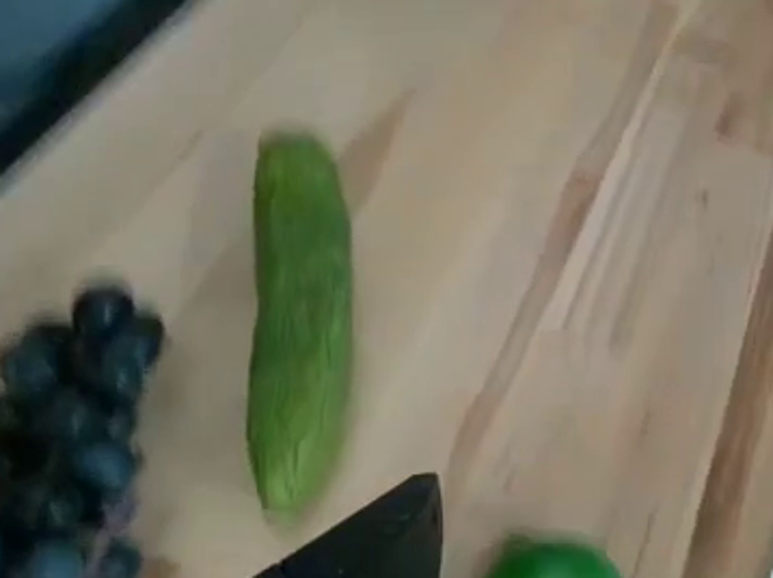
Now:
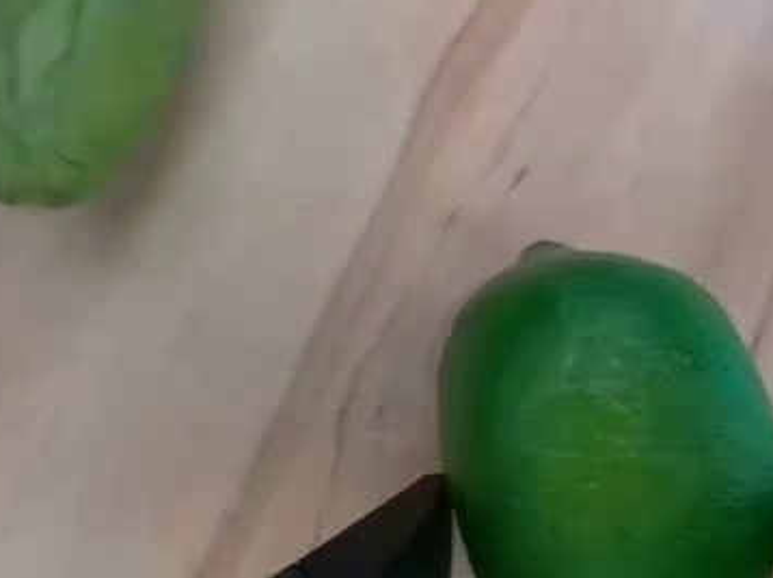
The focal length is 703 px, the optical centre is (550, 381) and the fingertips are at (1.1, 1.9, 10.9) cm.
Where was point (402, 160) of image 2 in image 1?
[449, 480]
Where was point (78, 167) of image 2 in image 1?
[303, 493]
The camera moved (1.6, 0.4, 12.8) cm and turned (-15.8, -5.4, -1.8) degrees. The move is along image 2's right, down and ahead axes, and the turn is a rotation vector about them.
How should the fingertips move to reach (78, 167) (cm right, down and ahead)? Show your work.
Same point in image 1: (303, 493)
Lens distortion: small
Corrected for the turn = (303, 493) rotated by (15.8, 5.4, 1.8) degrees = (376, 291)
Shift in x = 376 − 78 = 298 px
Pixels from centre = 376 − 550 = -174 px
Depth = (focal length × move right − pixels from centre × move ahead) / shift = (703 × 1.6 − (-174) × 12.8) / 298 = (1124.8 − (-2227.2)) / 298 = 3352 / 298 = 11.2 cm
Right of the camera = (x − centre x) × depth / focal length = (78 − 550) × 11.2 / 703 = -7.5 cm
Down from the camera = (y − centre y) × depth / focal length = (167 − 381) × 11.2 / 703 = -3.4 cm
Offset = (right, down, depth) − fingertips = (-7.5, -3.4, 11.2) − (1.1, 1.9, 10.9) = (-8.6, -5.3, 0.3) cm
Would closing now pinch that exact spot? no
